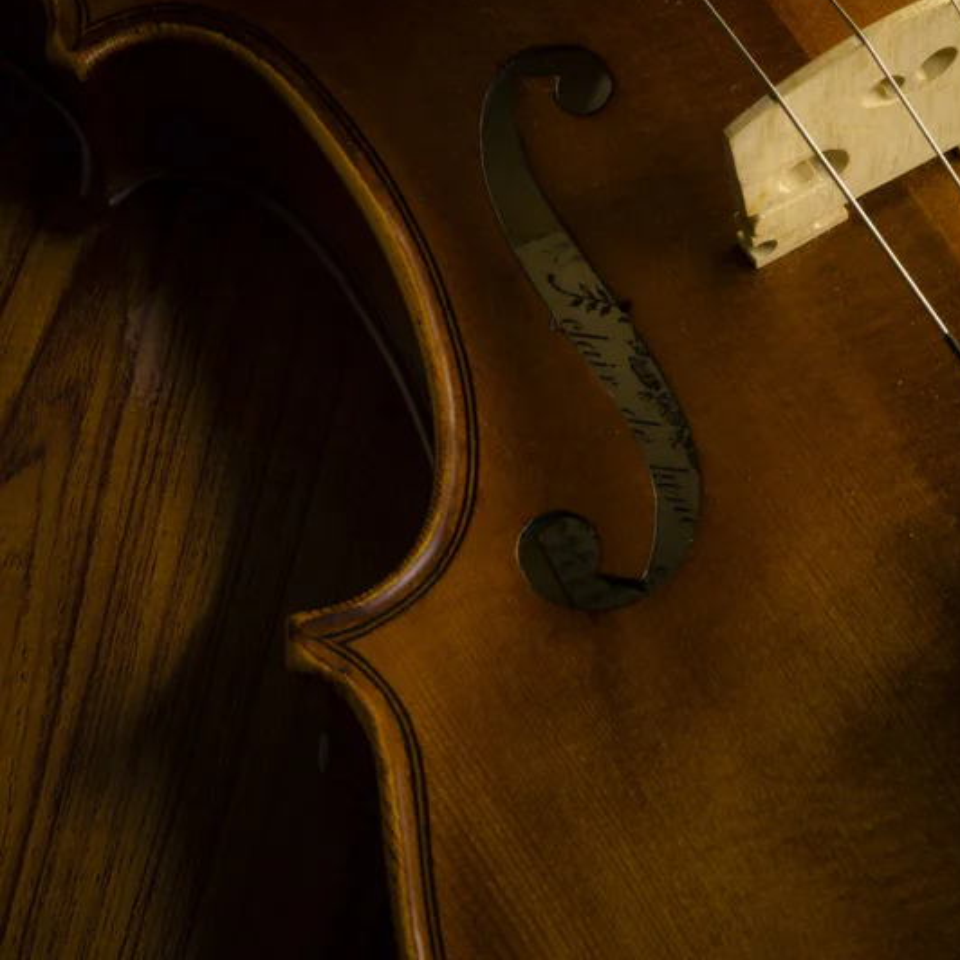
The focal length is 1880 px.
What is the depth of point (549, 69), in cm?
23.1
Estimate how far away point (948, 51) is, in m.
0.208
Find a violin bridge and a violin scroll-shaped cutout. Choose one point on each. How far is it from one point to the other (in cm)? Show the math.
Violin bridge: at (881, 116), depth ≈ 20.9 cm
Violin scroll-shaped cutout: at (596, 340), depth ≈ 21.4 cm
Difference across the image ≈ 4.0 cm
Depth difference = 21.4 - 20.9 = 0.5 cm
Straight-line distance = √(difference across the image² + depth difference²) = √(4.0² + 0.5²) = 4.0 cm
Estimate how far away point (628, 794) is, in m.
0.193
